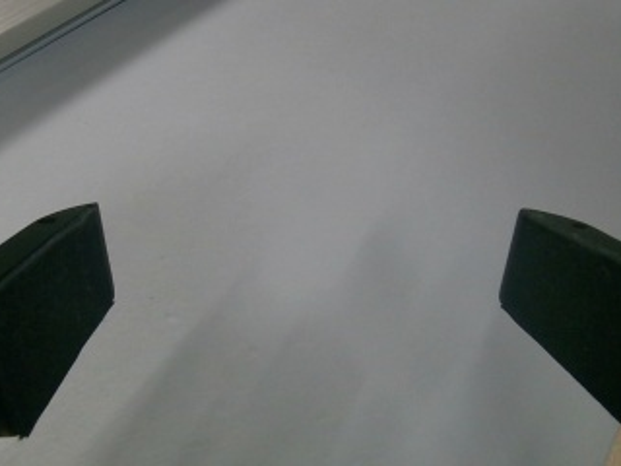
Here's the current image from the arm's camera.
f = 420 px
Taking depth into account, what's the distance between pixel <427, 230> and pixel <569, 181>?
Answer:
2.5 inches
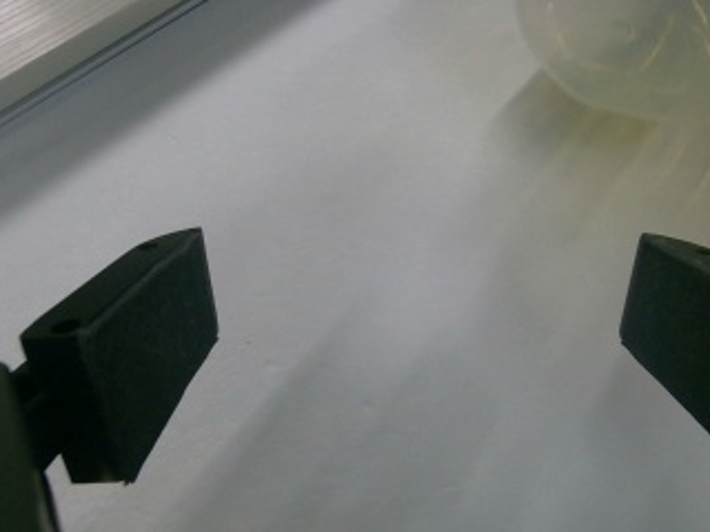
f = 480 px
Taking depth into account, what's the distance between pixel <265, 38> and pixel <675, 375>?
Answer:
7.6 inches
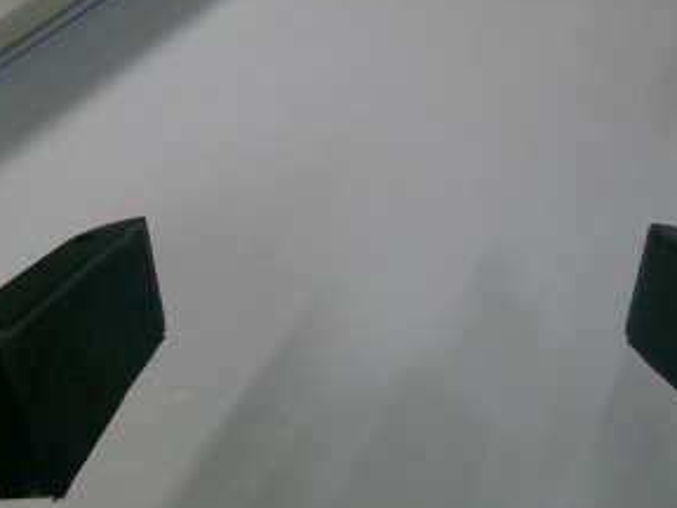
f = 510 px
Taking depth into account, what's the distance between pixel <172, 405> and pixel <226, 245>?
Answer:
1.9 inches
